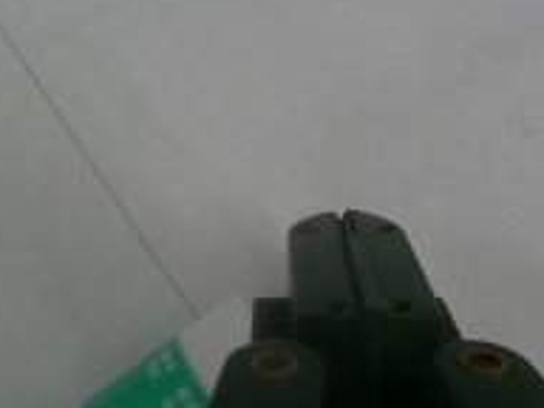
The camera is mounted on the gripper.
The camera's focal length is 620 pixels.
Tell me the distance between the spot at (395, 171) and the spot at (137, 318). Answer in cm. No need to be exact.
7 cm

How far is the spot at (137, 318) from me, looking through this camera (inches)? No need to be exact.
6 in

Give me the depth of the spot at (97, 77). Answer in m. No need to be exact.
0.16 m

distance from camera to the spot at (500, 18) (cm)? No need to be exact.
15 cm

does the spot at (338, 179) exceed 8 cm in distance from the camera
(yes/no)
yes

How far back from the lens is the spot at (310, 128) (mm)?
150 mm

